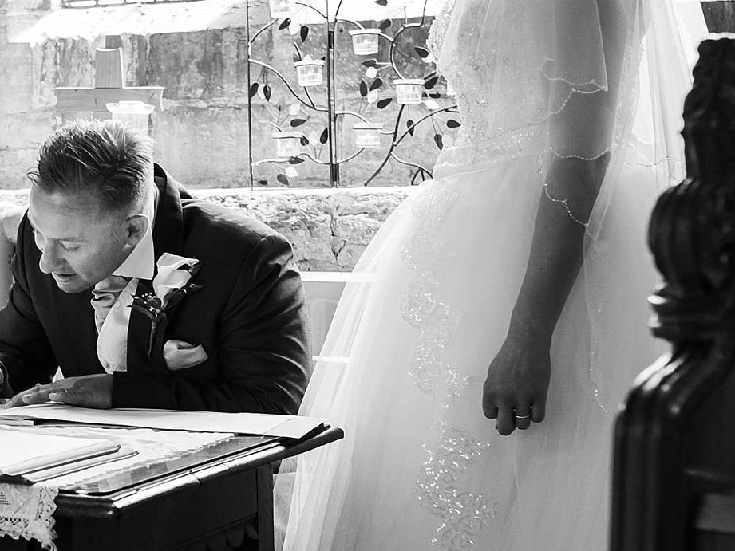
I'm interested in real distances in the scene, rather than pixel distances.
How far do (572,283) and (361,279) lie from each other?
476 mm

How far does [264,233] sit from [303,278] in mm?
1021

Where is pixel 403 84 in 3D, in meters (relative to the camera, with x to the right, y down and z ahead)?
(0.09, -0.51, 4.46)

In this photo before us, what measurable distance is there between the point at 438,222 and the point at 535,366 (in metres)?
0.33

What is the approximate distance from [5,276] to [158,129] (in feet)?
2.90

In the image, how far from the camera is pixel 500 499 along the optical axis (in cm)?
262

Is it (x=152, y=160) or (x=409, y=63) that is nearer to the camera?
(x=152, y=160)

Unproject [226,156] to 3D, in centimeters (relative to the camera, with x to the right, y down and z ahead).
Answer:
(-42, -35, 491)

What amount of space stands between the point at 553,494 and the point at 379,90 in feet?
6.37

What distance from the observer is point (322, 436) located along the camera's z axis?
2.67 m

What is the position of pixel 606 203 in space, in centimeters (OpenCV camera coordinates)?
(37, -11, 262)

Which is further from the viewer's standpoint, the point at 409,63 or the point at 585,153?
the point at 409,63

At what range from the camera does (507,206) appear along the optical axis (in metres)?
2.66

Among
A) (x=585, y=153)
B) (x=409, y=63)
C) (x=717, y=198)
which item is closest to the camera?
(x=717, y=198)

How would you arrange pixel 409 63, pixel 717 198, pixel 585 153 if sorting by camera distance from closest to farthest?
pixel 717 198 → pixel 585 153 → pixel 409 63

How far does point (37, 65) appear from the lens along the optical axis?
5.10 metres

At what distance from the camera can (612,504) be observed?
1.29 m

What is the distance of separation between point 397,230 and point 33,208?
629mm

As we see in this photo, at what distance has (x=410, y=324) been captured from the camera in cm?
272

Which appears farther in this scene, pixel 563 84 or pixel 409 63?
pixel 409 63

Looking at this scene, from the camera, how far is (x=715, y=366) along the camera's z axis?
4.29ft

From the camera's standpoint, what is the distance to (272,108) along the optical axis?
4826 mm

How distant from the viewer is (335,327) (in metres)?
3.00
